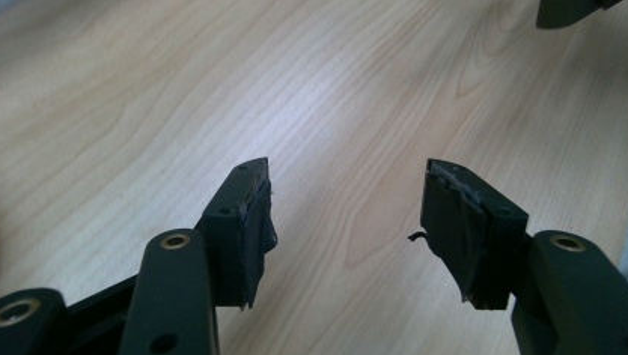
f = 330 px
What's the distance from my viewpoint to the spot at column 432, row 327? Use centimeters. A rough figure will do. 15 cm
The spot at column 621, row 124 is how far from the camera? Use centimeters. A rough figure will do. 22 cm
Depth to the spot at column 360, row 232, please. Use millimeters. 158 mm
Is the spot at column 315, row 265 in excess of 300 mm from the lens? no
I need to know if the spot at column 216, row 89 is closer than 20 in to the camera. yes
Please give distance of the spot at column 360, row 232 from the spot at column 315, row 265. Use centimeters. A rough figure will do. 3 cm
